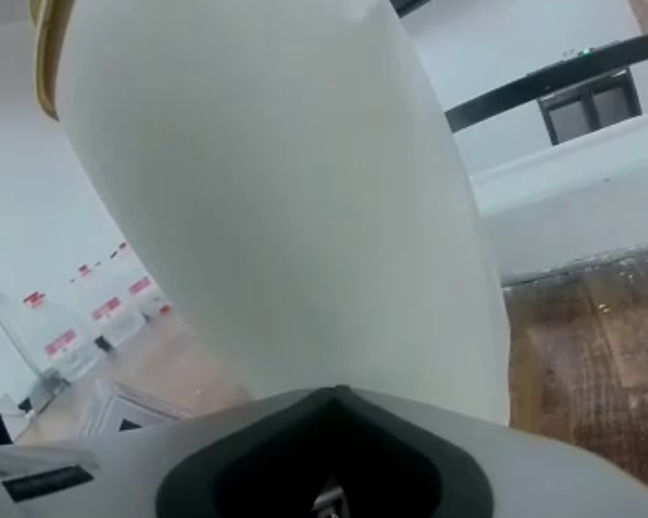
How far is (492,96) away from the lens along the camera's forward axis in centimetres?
31.1

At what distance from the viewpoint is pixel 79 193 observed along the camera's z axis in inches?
66.55

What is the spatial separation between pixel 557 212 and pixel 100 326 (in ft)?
7.59

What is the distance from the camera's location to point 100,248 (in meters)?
1.73

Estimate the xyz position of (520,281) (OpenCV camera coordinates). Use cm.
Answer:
(26.5, 3.3, 32.9)

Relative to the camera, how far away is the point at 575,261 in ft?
0.93

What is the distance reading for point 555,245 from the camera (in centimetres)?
29.4

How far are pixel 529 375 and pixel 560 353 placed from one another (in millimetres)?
40

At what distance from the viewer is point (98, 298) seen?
164.1 cm

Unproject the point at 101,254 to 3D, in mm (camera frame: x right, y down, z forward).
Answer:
(-1601, -19, 1722)

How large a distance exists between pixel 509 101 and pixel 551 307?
0.27 meters

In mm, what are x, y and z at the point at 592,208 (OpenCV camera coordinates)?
(326, -59, 255)

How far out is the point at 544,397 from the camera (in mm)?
195

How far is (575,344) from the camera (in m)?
0.21

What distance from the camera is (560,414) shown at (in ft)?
0.57

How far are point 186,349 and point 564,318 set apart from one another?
95.6 centimetres

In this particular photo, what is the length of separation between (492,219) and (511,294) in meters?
0.10

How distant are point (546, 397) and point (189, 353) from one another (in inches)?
34.23
